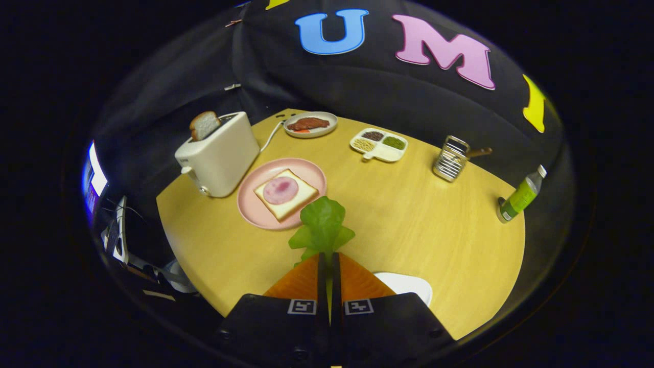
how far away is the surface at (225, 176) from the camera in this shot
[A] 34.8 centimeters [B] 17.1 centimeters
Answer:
A
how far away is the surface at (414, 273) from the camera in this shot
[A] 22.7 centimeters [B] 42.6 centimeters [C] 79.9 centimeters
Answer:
A
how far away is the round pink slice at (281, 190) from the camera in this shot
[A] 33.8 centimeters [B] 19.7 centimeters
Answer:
A
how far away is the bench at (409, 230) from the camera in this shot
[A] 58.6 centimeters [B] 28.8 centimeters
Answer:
B
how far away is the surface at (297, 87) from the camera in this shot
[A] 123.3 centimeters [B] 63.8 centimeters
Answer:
B
